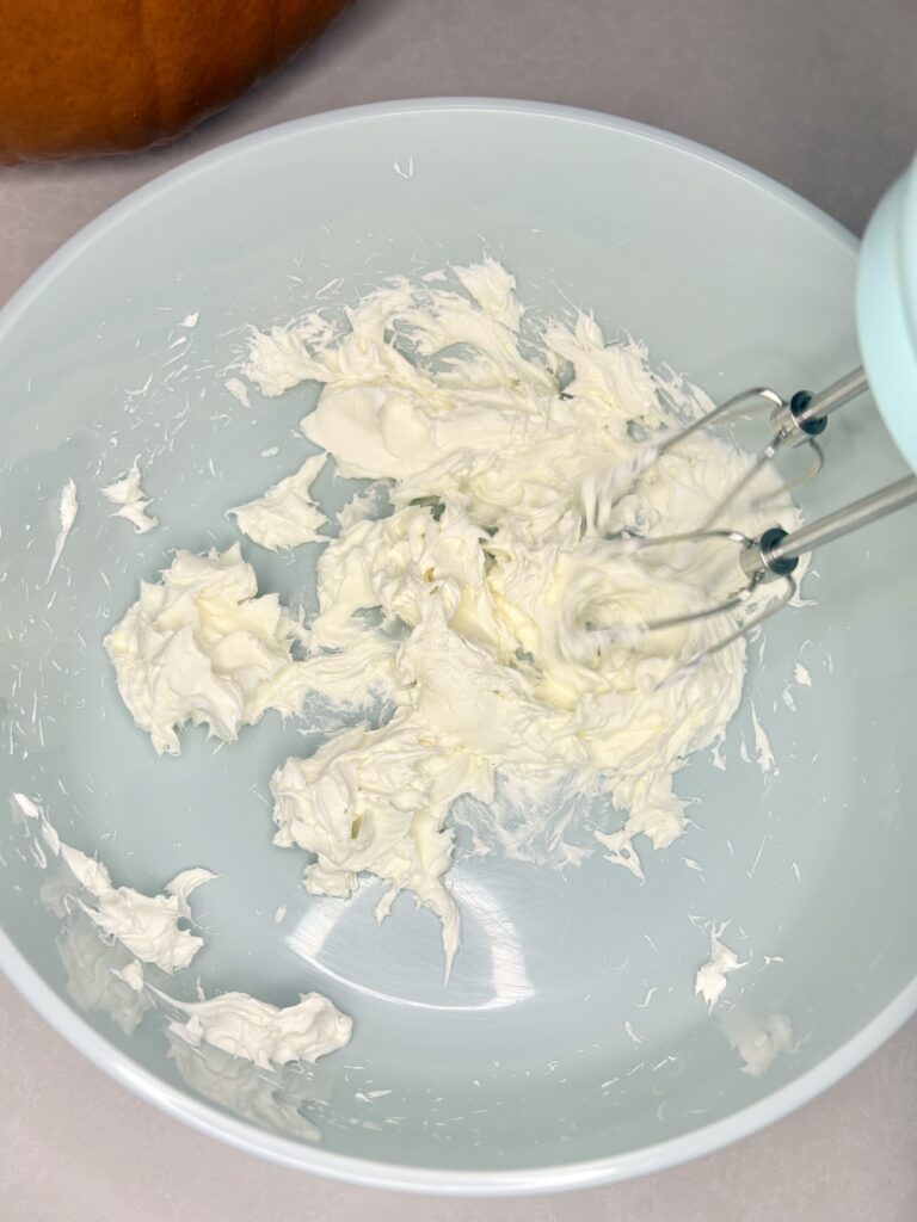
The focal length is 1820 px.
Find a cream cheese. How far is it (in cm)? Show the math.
Location: (503, 576)
Opposite edges: (449, 958), (488, 259)
Apparent span = sqrt((488 - 449)^2 + (958 - 259)^2) = 700 px
Physical span ≈ 20.2 cm
Distance from the camera = focal length * physical span / apparent span = 1820 * 20.2 / 700 = 52.5 cm
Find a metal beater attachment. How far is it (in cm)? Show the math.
Location: (743, 405)
Opposite edges: (583, 503), (867, 388)
Apparent span = sqrt((867 - 583)^2 + (503 - 388)^2) = 306 px
Physical span ≈ 8.0 cm
Distance from the camera = focal length * physical span / apparent span = 1820 * 8.0 / 306 = 47.6 cm
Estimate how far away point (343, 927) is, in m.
0.524
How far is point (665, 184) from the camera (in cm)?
47.2
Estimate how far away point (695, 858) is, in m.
0.527
